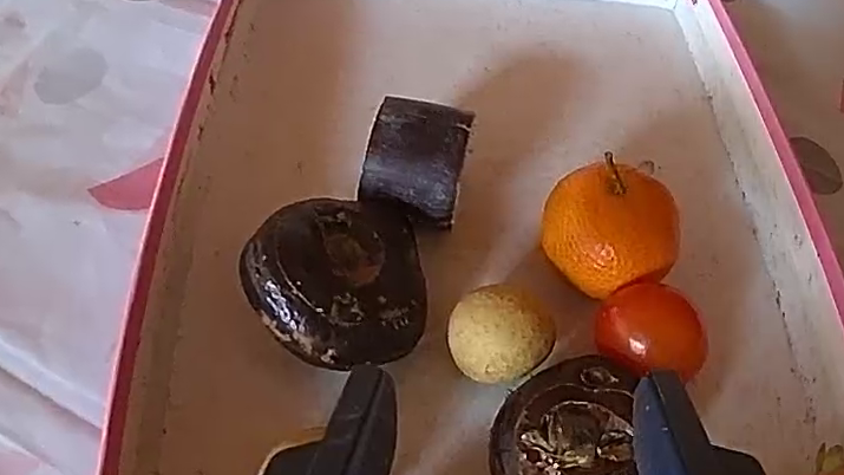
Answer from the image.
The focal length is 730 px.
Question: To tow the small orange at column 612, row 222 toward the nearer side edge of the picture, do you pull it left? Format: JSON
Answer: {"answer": "no"}

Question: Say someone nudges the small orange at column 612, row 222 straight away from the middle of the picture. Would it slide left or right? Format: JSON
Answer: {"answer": "right"}

